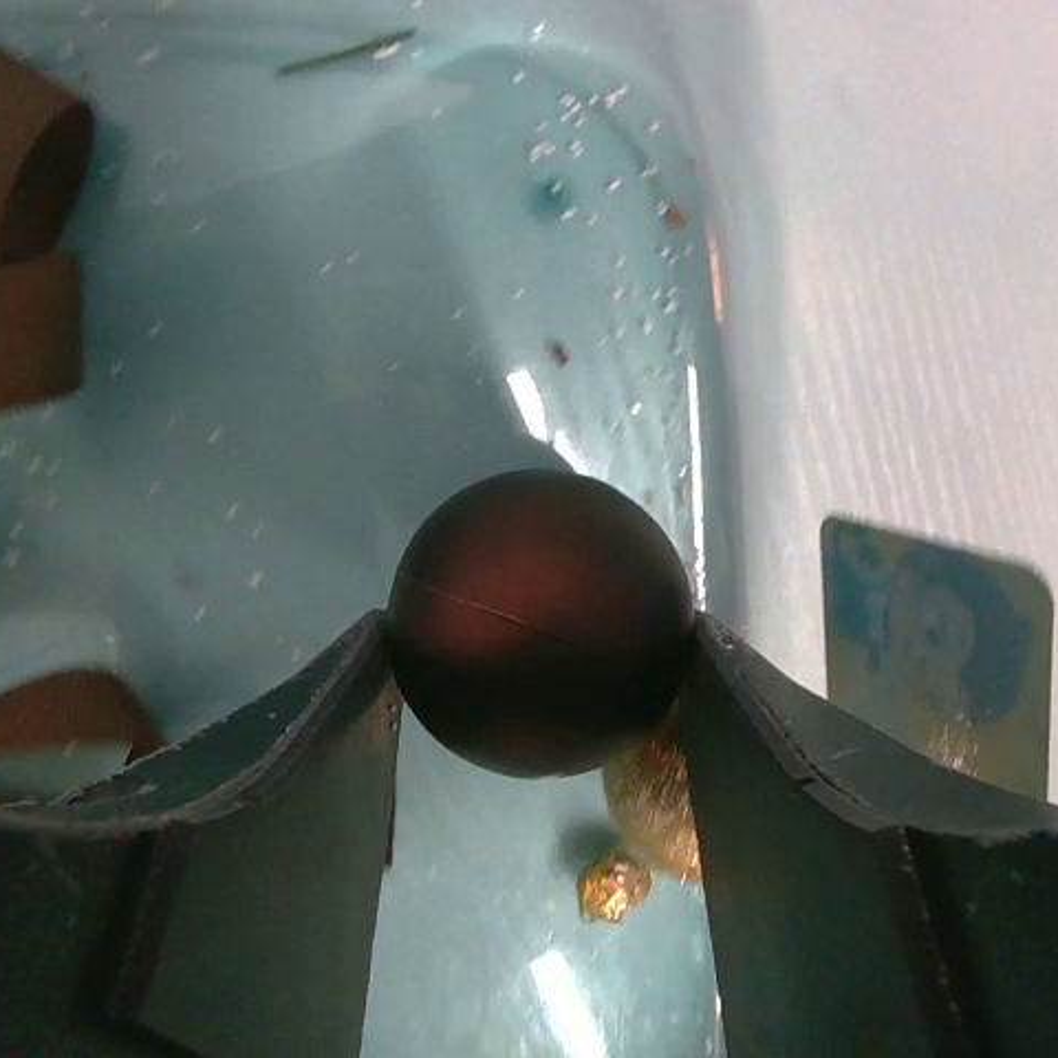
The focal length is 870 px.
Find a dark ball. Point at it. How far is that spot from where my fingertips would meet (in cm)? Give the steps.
Where the fingertips would meet: pixel (540, 632), depth ≈ 14.9 cm
Dark ball: pixel (538, 598), depth ≈ 12.0 cm
Ahead = object depth - fingertip depth = 12.0 - 14.9 = -2.9 cm
Right of the fingertips ≈ 0.0 cm
Down from the fingertips ≈ -0.8 cm
Total distance = √(ahead² + right² + down²) = √((-2.9)² + 0.0² + (-0.8)²) = 3.0 cm
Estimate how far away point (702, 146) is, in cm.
15.6
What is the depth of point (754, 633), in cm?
17.2
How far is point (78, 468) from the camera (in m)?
0.152
